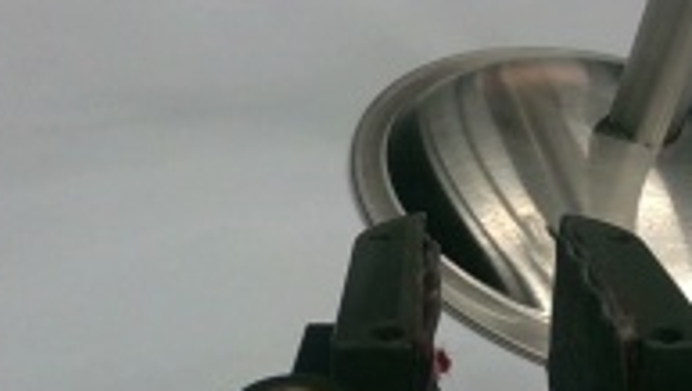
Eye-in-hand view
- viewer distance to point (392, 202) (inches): 7.5
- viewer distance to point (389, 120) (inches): 8.6
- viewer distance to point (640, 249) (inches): 3.6
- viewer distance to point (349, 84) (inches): 9.5
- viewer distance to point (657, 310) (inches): 3.0
